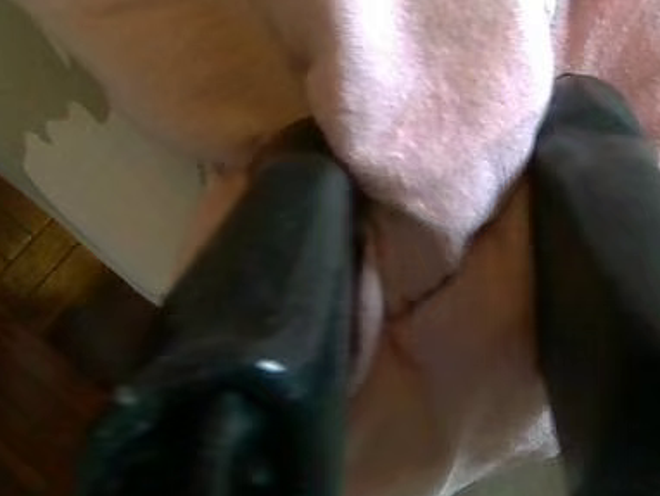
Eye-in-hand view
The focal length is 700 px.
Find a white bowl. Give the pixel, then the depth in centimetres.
I can't answer that: there isn't a white bowl in the photo.

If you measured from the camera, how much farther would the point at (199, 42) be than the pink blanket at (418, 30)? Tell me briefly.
by 3cm

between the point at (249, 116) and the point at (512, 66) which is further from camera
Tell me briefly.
The point at (249, 116), by depth.

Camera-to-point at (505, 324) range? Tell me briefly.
About 8cm.

